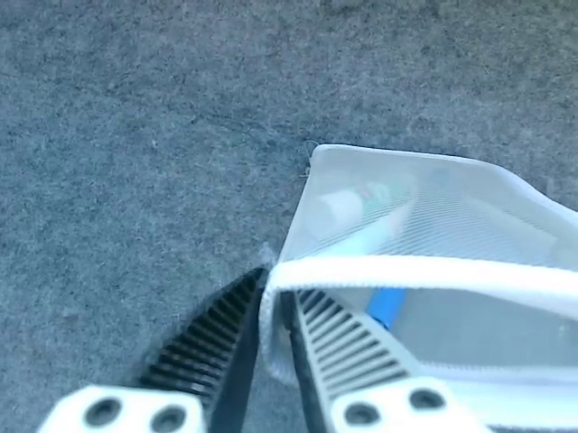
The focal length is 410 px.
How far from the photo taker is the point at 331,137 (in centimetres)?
27.9

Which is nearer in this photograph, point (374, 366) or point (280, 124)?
point (374, 366)

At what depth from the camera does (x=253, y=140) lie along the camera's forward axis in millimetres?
279

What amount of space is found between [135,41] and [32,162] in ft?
0.36

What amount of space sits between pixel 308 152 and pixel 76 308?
187 mm

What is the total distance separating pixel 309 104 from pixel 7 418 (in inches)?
11.54

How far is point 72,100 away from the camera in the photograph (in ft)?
0.93

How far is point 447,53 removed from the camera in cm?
28.2

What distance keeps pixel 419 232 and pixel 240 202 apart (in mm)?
116

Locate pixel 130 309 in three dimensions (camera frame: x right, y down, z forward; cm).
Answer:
(-10.4, 6.4, 27.2)

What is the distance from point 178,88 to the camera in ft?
0.93

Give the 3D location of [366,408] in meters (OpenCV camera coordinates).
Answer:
(0.015, 0.036, 0.075)

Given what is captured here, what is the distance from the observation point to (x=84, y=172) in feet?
0.91

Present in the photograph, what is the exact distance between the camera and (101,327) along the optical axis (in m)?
0.27

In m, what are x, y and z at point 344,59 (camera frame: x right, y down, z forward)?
(0.040, -0.107, 0.283)

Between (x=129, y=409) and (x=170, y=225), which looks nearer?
(x=129, y=409)

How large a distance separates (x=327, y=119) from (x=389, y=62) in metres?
0.06

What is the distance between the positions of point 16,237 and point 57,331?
0.07 meters

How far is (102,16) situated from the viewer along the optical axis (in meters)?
0.29

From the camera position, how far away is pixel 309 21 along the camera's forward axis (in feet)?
0.94
